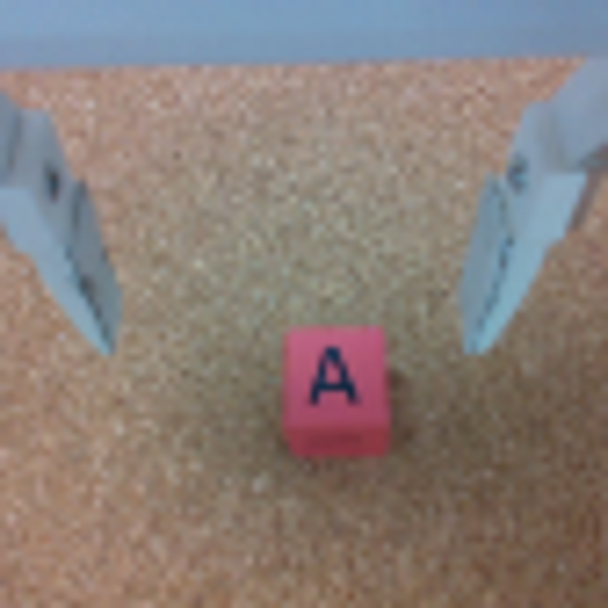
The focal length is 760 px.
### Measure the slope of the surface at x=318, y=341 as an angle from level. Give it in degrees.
2 deg

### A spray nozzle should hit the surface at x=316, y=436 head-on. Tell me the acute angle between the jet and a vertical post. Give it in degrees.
88 deg

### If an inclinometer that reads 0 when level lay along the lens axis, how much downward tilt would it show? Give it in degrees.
61 deg

